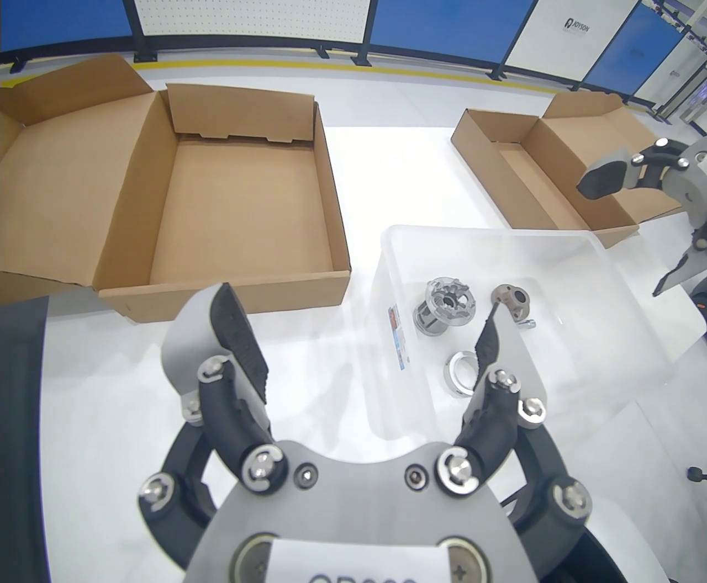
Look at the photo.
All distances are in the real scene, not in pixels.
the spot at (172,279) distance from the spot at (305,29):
200.1 cm
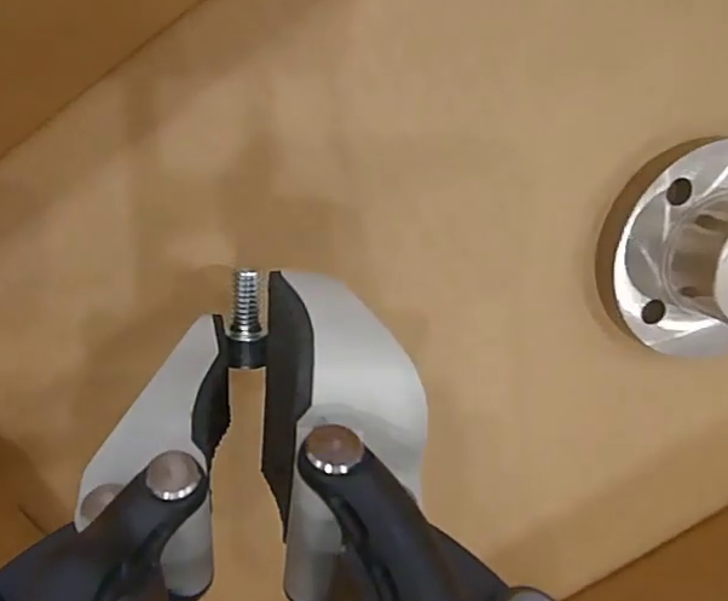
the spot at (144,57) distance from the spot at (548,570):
18.7 cm
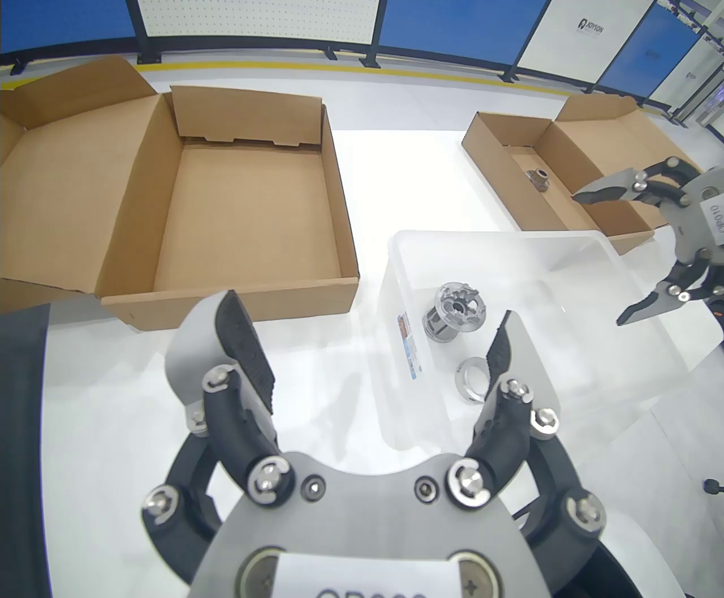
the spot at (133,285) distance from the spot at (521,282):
48.4 cm
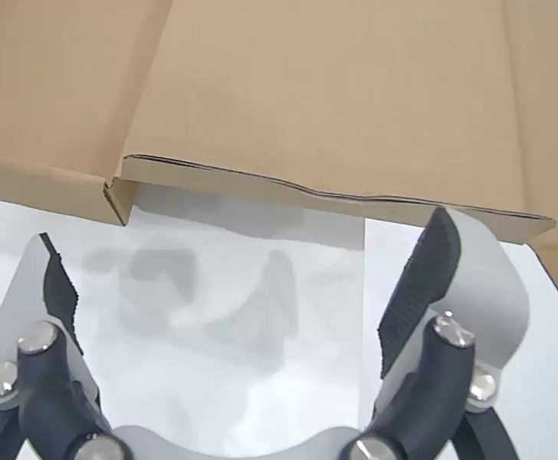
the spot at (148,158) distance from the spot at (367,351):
17.1 cm
